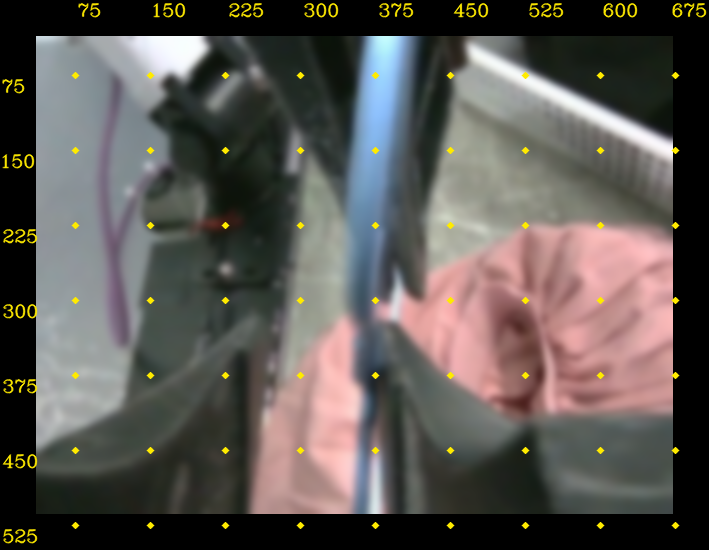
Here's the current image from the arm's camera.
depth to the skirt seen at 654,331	33.8 cm
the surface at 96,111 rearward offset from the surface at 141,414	56.0 cm
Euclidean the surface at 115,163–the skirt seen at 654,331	50.2 cm
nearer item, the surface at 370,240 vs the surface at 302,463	the surface at 370,240
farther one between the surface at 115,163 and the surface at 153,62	the surface at 115,163
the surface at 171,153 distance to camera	46.1 cm
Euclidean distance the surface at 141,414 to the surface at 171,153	40.7 cm
